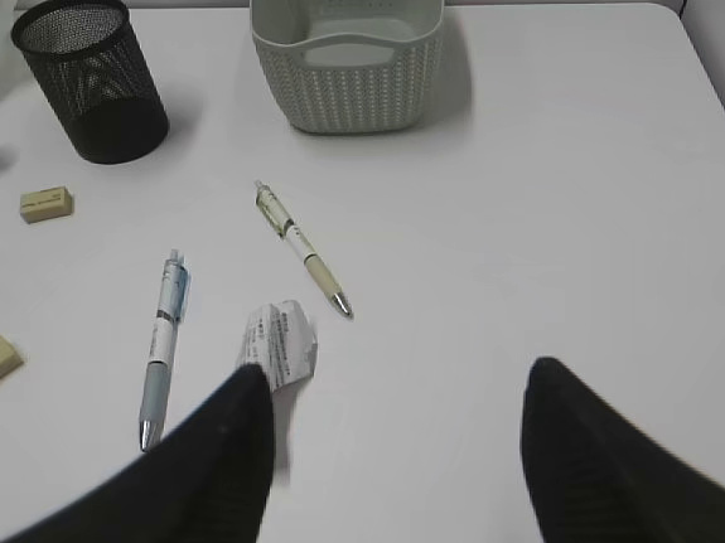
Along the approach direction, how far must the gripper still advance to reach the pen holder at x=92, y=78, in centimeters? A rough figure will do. 37 centimeters
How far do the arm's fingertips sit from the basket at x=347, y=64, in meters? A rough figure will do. 0.37 meters
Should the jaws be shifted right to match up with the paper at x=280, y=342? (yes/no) no
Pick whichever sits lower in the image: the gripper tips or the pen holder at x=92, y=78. the gripper tips
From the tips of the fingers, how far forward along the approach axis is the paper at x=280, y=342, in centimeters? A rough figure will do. 21 centimeters
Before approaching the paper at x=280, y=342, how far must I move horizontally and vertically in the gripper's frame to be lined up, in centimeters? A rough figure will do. 7 centimeters to the left and 11 centimeters down
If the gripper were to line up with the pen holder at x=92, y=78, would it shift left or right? left
